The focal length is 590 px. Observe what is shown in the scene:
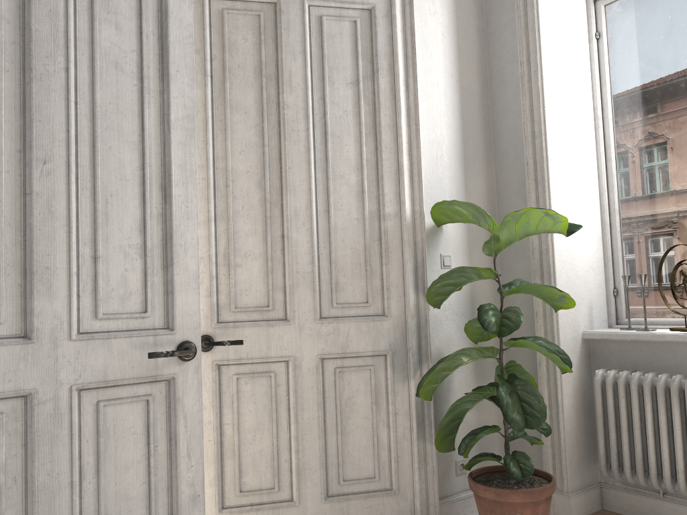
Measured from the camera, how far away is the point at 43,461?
6.59 feet

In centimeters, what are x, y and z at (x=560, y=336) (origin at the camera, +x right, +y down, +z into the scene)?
(113, 39, 309)

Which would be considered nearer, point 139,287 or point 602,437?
point 139,287

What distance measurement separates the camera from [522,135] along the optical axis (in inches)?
129

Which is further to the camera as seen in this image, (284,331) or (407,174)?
(407,174)

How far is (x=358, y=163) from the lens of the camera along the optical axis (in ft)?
9.88

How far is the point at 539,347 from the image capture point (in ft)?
8.93

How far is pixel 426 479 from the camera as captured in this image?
9.69 ft

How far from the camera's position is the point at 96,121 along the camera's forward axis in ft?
7.22

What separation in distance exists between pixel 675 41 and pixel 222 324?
2743 mm

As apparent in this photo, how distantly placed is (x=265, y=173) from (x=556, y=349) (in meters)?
1.61

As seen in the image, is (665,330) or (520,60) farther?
(520,60)

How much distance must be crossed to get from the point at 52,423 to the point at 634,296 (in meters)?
2.91

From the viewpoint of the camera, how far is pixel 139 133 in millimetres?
2306

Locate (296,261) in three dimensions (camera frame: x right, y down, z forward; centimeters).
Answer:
(-23, 0, 289)

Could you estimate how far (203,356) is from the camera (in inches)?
109

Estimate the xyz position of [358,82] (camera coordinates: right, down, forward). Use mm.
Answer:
(77, -918, 3037)

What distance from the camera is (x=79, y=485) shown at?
6.84 feet

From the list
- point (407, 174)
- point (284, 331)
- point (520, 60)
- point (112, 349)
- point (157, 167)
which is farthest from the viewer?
point (520, 60)

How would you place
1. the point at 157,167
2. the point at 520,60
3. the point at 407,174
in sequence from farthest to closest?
the point at 520,60 > the point at 407,174 > the point at 157,167

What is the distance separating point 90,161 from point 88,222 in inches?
8.9

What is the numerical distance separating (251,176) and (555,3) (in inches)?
76.9

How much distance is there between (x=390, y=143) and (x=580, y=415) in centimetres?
175
